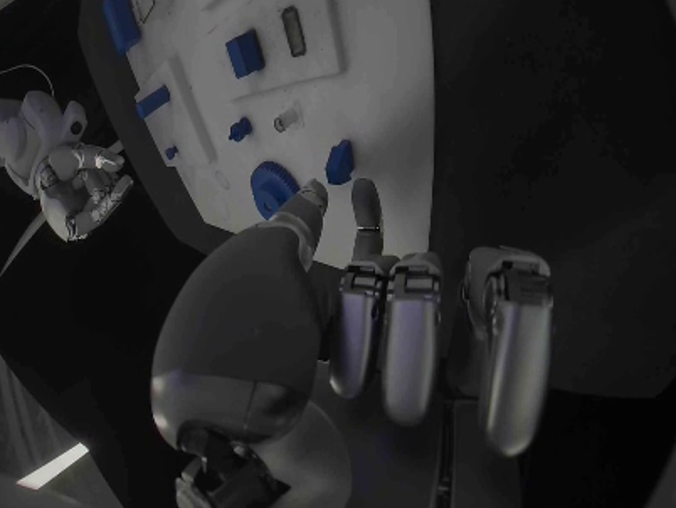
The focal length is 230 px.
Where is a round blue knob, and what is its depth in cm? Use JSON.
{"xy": [273, 185], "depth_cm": 21.1}
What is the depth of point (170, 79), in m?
0.20
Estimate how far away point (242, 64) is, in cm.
12.8
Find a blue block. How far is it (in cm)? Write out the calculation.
Location: (244, 51)
Edge pixels: (240, 35), (251, 72)
Size in pixels = √((251 - 240)² + (72 - 35)²) = 39 px
True size ≈ 2.2 cm
Distance = focal length · true size / size in pixels = 230 · 2.2 / 39 = 13.0 cm
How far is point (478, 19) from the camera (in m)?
0.08
